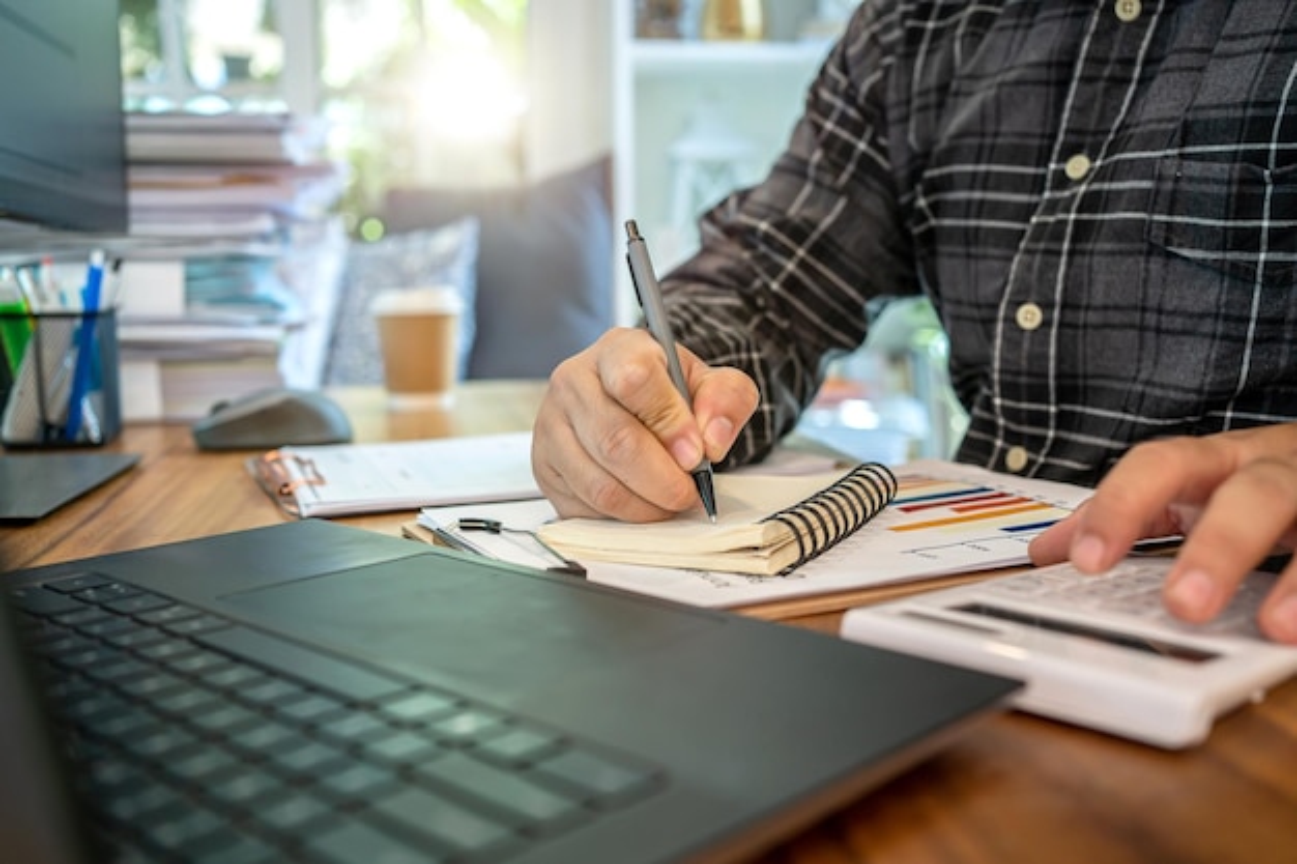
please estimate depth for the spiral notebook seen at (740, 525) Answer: 82.3 cm
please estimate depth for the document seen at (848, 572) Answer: 79.1 cm
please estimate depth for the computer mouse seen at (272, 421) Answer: 121.1 cm
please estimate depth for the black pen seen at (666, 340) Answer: 90.5 cm
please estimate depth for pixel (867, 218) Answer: 123.9 cm
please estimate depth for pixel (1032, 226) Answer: 111.7 cm
